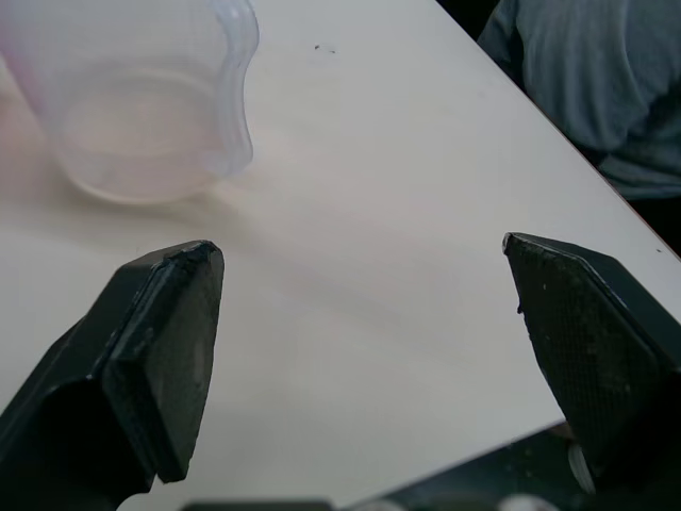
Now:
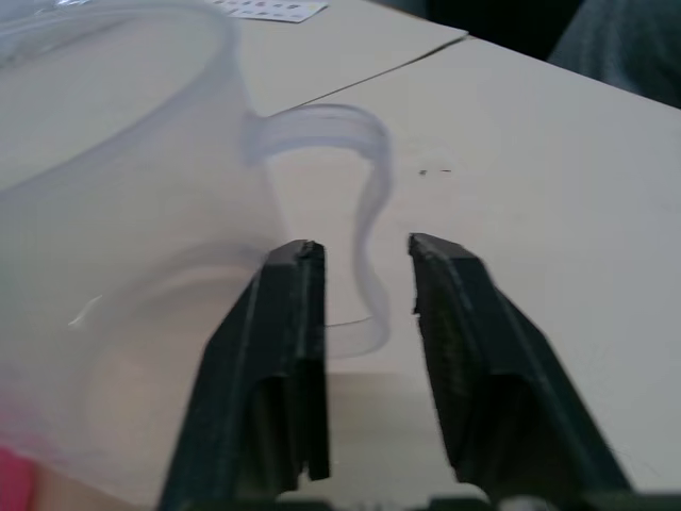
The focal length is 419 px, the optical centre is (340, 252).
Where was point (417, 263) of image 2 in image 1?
on the gripper
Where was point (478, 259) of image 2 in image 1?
on the gripper
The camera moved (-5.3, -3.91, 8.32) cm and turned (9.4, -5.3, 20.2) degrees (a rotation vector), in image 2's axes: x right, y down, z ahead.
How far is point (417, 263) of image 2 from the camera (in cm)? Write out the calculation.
Same point in image 1: it moves with the camera, so can't triangulate
Depth by eye ≈ 8.7 cm
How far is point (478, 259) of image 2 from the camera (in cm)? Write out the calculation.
Same point in image 1: it moves with the camera, so can't triangulate
Depth by eye ≈ 7.5 cm
